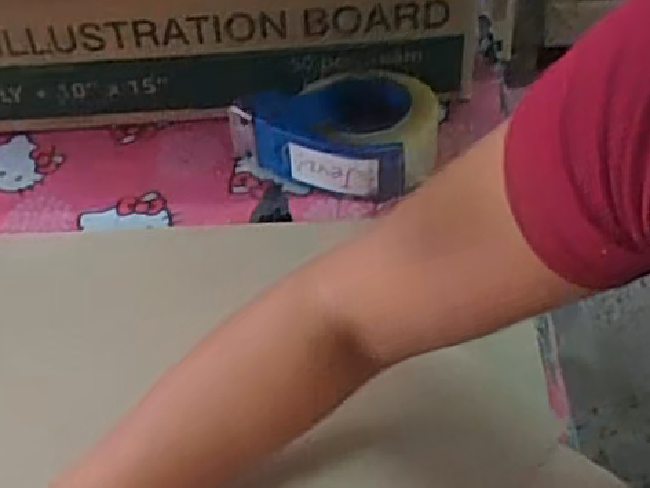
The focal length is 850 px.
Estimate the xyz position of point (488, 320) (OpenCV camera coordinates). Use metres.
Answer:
(0.084, 0.040, 0.446)

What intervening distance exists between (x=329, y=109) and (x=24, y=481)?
379mm

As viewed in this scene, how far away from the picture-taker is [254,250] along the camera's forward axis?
0.67 meters

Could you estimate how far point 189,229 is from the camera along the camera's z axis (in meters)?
0.70

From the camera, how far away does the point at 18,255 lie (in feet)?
2.24

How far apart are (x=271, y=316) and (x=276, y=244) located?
23.2 centimetres

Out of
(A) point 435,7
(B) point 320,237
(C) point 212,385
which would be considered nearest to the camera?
(C) point 212,385

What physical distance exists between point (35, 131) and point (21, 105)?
0.092 ft

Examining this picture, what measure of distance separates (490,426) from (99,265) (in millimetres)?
326

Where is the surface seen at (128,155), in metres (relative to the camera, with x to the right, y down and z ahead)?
(-0.188, -0.085, 0.814)

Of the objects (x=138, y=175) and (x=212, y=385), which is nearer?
(x=212, y=385)

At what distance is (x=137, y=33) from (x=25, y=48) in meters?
0.11

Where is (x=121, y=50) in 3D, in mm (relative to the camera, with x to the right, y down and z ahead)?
(-185, -176, 772)

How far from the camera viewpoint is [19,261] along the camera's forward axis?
67.6 cm

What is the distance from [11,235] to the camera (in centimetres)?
71.7

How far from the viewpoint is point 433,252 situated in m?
0.43

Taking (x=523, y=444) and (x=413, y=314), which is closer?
(x=413, y=314)

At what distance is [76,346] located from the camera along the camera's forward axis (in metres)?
0.61

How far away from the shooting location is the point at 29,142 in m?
0.82

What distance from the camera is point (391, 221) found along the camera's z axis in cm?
43.4

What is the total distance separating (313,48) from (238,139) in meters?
0.11

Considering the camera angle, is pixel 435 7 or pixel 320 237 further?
pixel 435 7

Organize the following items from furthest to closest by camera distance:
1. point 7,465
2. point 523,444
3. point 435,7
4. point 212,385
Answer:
point 435,7
point 7,465
point 523,444
point 212,385
